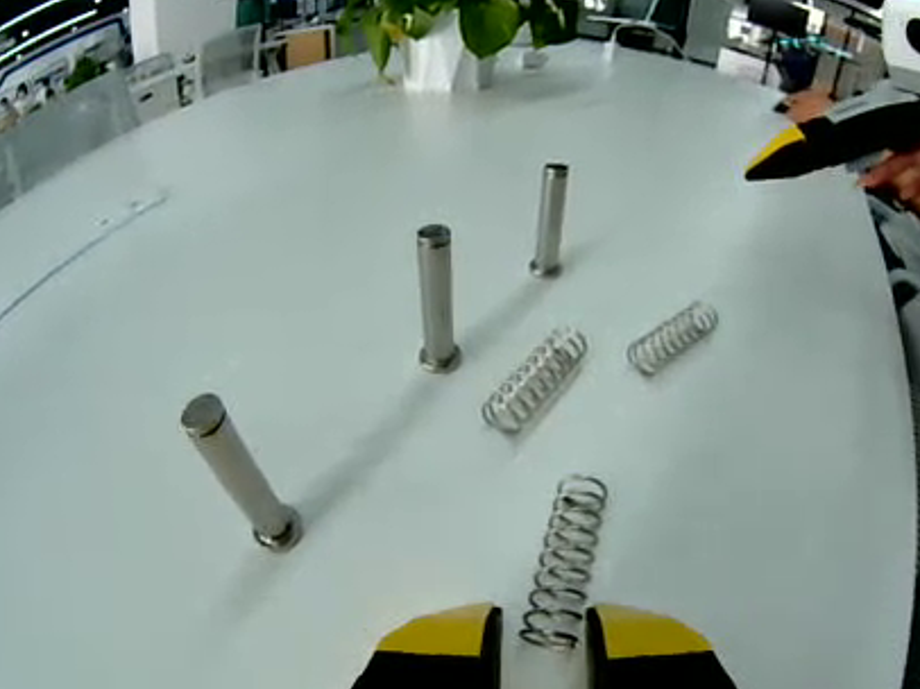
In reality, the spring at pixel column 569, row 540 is 0.7 inches wide.
